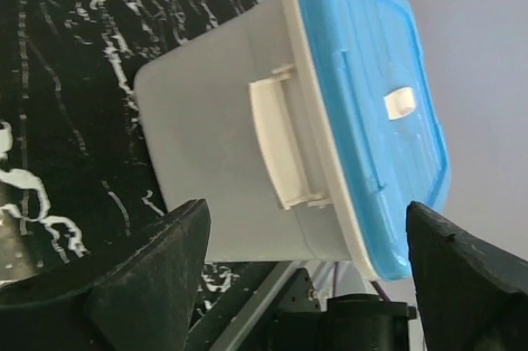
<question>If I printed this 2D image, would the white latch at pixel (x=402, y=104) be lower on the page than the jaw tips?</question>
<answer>No.</answer>
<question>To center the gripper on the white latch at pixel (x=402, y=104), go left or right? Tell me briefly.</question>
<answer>Right, I think.</answer>
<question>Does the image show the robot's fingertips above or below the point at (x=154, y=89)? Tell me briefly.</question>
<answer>In the image, the robot's fingertips are below the point at (x=154, y=89).</answer>
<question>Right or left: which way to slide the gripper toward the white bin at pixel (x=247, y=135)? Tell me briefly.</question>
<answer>Looks like left.</answer>
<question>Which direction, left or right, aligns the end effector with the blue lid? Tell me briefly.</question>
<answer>Confirmed: right.</answer>
